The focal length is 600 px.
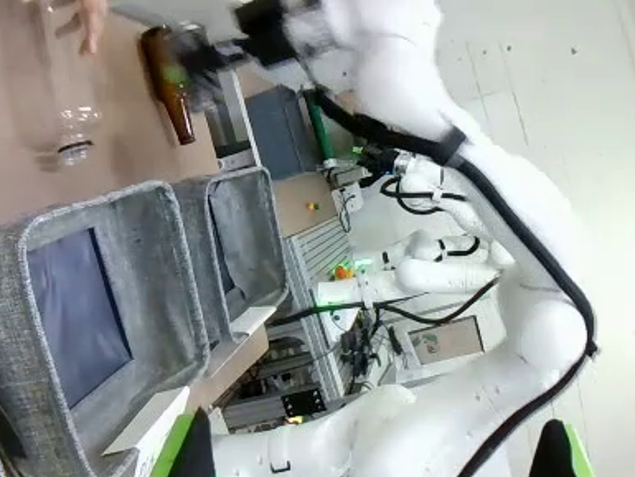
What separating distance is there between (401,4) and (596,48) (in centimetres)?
273.7

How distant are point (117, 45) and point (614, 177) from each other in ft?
9.46

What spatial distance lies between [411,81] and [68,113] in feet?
1.31

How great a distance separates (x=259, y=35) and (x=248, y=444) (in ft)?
2.10

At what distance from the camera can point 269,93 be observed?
1.88 metres

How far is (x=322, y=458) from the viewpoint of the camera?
0.91m

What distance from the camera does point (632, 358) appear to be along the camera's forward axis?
311.9 cm

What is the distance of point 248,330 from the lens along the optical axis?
0.81m

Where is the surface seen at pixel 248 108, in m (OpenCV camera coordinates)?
(-0.223, -0.420, 1.893)

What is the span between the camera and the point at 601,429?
321.5 cm

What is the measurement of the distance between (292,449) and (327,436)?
2.39 inches

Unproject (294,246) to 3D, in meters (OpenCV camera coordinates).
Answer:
(-0.078, 0.027, 2.024)

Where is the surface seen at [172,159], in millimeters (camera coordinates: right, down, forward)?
(-226, -125, 915)

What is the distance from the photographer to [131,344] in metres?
0.66

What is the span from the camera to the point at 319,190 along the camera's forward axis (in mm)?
2539

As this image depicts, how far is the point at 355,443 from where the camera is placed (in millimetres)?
887

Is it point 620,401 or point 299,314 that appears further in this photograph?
point 620,401

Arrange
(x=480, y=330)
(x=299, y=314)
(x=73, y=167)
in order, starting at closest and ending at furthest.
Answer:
1. (x=73, y=167)
2. (x=299, y=314)
3. (x=480, y=330)

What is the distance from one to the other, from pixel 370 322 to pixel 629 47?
2060mm

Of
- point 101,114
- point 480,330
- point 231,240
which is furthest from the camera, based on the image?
point 480,330

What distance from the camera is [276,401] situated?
2147 millimetres

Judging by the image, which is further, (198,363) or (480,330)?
(480,330)

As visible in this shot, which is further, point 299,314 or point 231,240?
point 299,314
